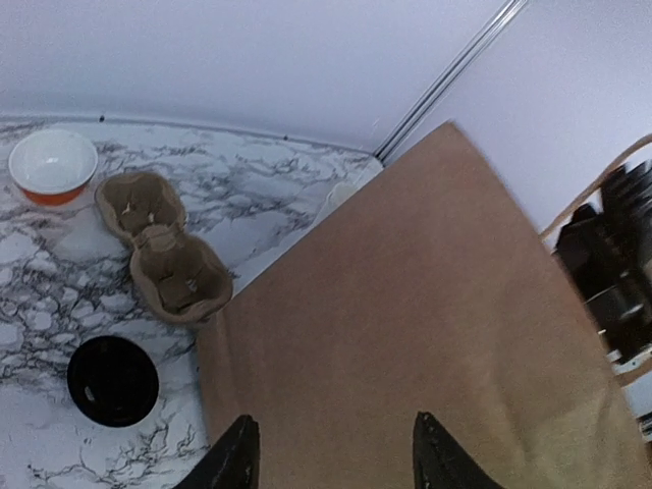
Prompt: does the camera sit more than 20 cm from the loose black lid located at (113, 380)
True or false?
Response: True.

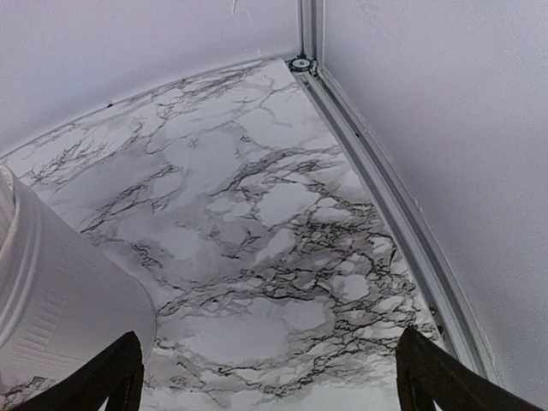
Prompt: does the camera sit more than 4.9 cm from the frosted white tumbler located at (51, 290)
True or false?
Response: True.

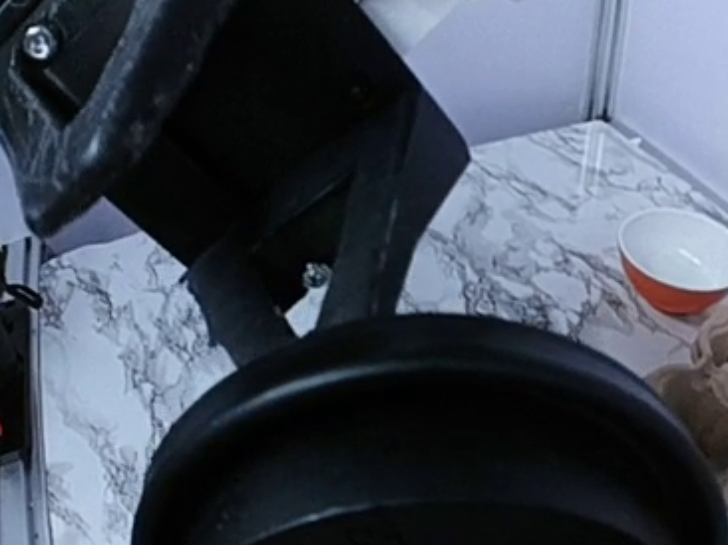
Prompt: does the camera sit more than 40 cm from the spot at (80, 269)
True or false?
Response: True.

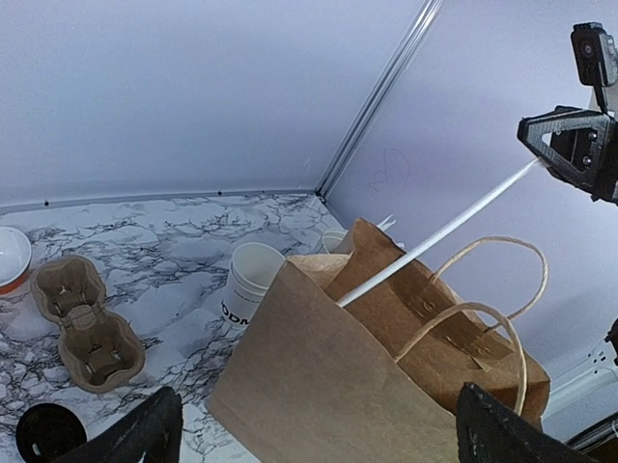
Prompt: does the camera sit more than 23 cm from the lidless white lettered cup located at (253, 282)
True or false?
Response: True.

